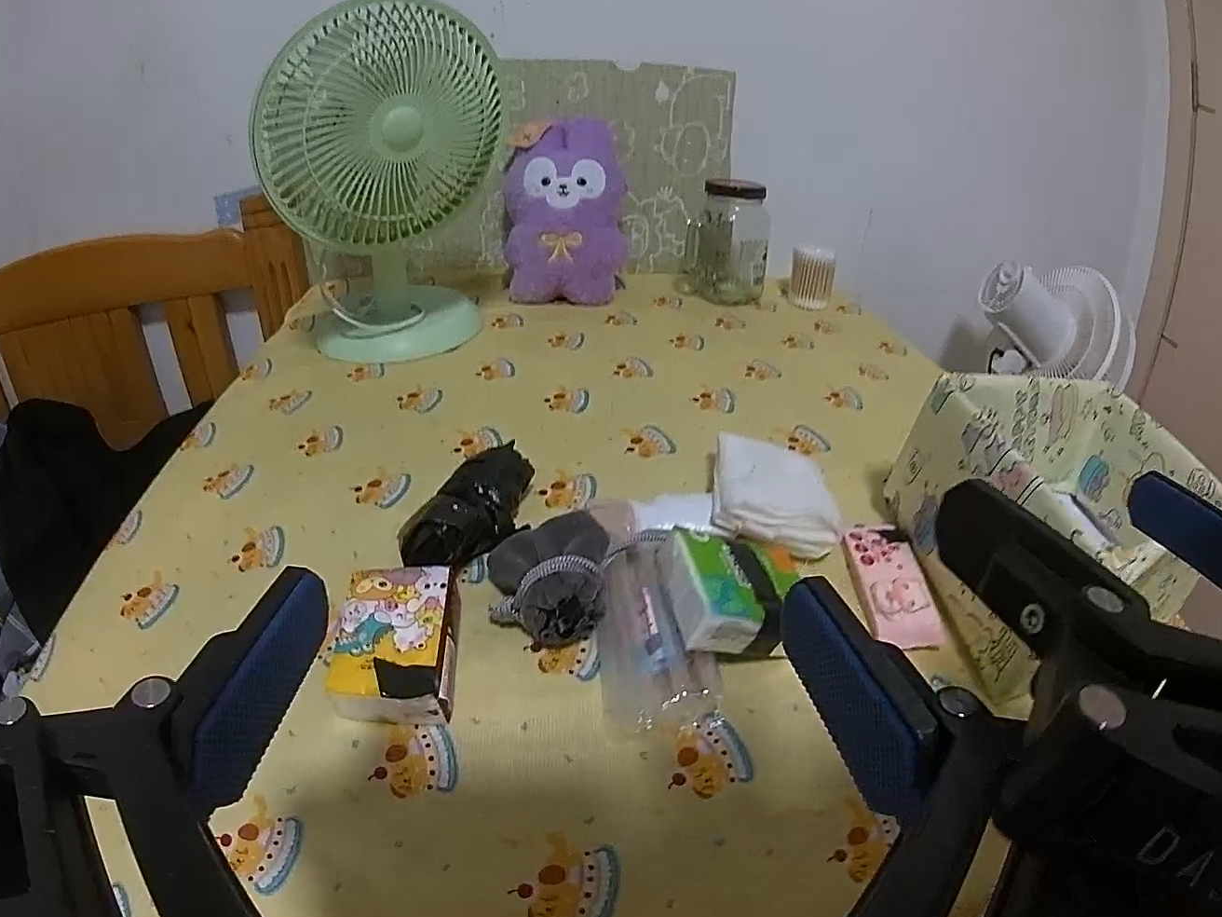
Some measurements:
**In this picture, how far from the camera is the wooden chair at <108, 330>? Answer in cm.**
I'd say 68.3 cm.

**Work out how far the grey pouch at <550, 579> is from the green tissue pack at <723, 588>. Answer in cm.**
They're about 7.3 cm apart.

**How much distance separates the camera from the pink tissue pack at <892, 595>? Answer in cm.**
Estimated at 24.7 cm.

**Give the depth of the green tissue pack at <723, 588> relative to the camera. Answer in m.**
The depth is 0.214 m.

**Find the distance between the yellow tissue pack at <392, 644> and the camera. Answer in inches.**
8.6 in, roughly.

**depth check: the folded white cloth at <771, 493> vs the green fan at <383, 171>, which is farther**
The green fan lies farther out.

